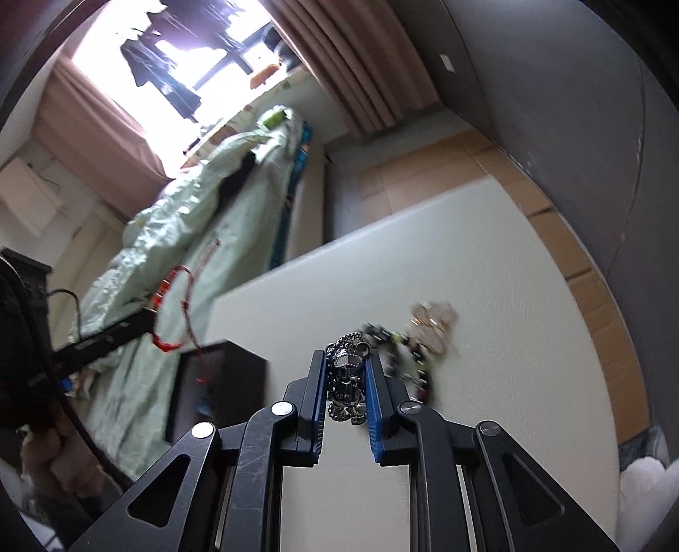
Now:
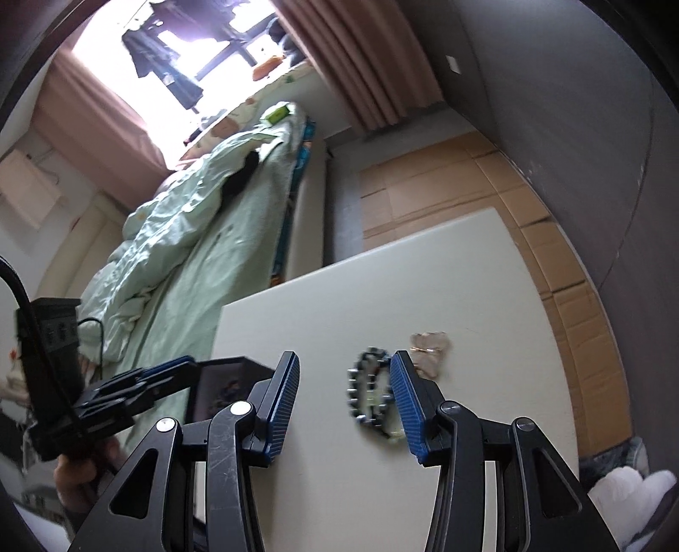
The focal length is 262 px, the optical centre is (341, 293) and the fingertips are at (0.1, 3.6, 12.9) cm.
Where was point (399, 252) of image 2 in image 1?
[395, 226]
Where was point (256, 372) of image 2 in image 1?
[241, 358]
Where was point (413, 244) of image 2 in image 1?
[411, 218]
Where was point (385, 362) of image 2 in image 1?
[383, 340]
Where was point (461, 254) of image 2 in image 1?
[464, 223]
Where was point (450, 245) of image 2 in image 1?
[451, 216]
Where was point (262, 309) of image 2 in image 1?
[254, 298]
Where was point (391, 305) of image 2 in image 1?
[388, 278]
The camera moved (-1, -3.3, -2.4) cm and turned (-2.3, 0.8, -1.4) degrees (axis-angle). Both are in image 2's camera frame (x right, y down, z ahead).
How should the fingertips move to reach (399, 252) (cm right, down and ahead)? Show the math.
Match in image 1: (395, 226)
Lens distortion: small
Corrected for the turn = (395, 226) rotated by (2.3, -0.8, 1.4) degrees = (394, 216)
Parallax in y = 216 - 252 = -36 px
Pixels from centre = 216 - 293 = -77 px
Depth = (focal length · move down - pixels from centre · move ahead) / parallax = (262 · (-3.3) - (-77) · (-2.4)) / (-36) = (-864.6 - 184.8) / (-36) = -1049.4 / (-36) = 29.2 cm
Right of the camera = (x - centre x) · depth / focal length = (399 - 341) · 29.2 / 262 = 6.5 cm
Down from the camera = (y - centre y) · depth / focal length = (252 - 293) · 29.2 / 262 = -4.6 cm
From the fingertips = (right, down, depth) - fingertips = (6.5, -4.6, 29.2) - (0.1, 3.6, 12.9) = (6.4, -8.2, 16.3) cm
Between the fingers? no
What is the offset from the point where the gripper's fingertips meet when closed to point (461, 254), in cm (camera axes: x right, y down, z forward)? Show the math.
Match in image 1: (464, 223)
Lens distortion: too large to triangulate
Estimated depth ≈ 24.3 cm
Right of the camera ≈ 12.1 cm
Down from the camera ≈ -3.9 cm
From the fingertips = (right, down, depth) - fingertips = (12.1, -3.9, 24.3) - (0.1, 3.6, 12.9) = (12.0, -7.5, 11.4) cm
Between the fingers? no
